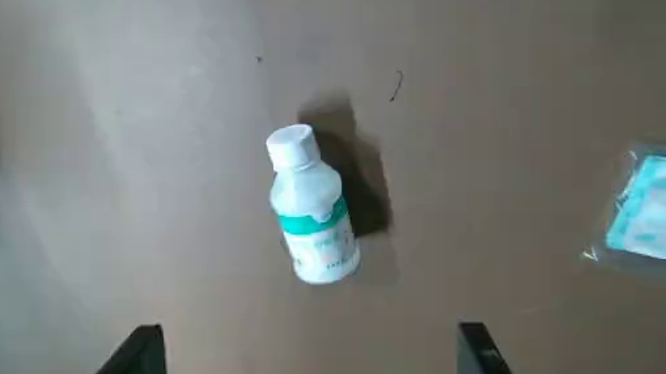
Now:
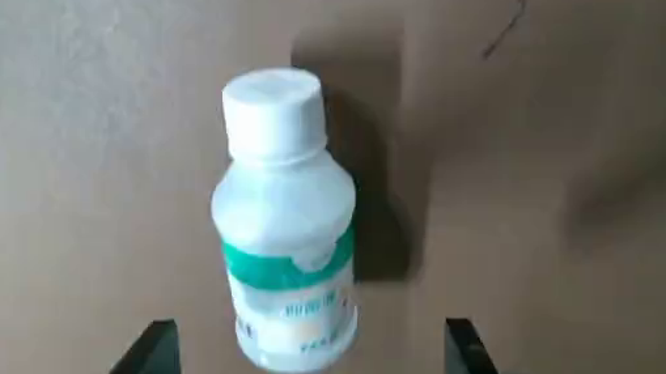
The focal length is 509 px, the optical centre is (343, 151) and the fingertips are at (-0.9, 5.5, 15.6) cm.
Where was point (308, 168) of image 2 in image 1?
[312, 170]
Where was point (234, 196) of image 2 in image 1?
[280, 190]
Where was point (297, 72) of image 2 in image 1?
[300, 125]
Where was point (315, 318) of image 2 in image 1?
[331, 249]
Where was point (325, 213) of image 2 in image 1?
[324, 191]
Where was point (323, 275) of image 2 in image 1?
[330, 224]
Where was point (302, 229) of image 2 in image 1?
[314, 200]
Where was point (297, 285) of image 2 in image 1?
[317, 230]
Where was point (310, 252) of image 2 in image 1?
[320, 211]
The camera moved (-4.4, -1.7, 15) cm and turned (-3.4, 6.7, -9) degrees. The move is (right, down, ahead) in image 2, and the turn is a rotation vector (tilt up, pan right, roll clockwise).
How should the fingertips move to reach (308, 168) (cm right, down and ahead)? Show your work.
In image 1: (312, 170)
Lens distortion: small
With the camera's turn undone = (312, 170) rotated by (3.4, -6.7, 9) degrees = (252, 130)
Parallax in x = 252 - 308 = -56 px
Pixels from centre = 252 - 343 = -91 px
Depth = (focal length · move right - pixels from centre · move ahead) / parallax = (509 · (-4.4) - (-91) · 15) / (-56) = (-2239.6 - (-1365)) / (-56) = -874.6 / (-56) = 15.6 cm
Right of the camera = (x - centre x) · depth / focal length = (308 - 343) · 15.6 / 509 = -1.1 cm
Down from the camera = (y - centre y) · depth / focal length = (168 - 151) · 15.6 / 509 = 0.5 cm
From the fingertips = (right, down, depth) - fingertips = (-1.1, 0.5, 15.6) - (-0.9, 5.5, 15.6) = (-0.2, -5.0, 0.0) cm
Would the fingertips close on that exact spot? no
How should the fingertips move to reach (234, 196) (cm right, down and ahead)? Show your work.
In image 1: (280, 190)
Lens distortion: small
With the camera's turn undone = (280, 190) rotated by (3.4, -6.7, 9) degrees = (216, 145)
Parallax in y = 145 - 196 = -51 px
Pixels from centre = 145 - 151 = -6 px
Depth = (focal length · move down - pixels from centre · move ahead) / parallax = (509 · (-1.7) - (-6) · 15) / (-51) = (-865.3 - (-90)) / (-51) = -775.3 / (-51) = 15.2 cm
Right of the camera = (x - centre x) · depth / focal length = (234 - 343) · 15.2 / 509 = -3.3 cm
Down from the camera = (y - centre y) · depth / focal length = (196 - 151) · 15.2 / 509 = 1.3 cm
From the fingertips = (right, down, depth) - fingertips = (-3.3, 1.3, 15.2) - (-0.9, 5.5, 15.6) = (-2.4, -4.2, -0.4) cm
Would the fingertips close on that exact spot? no
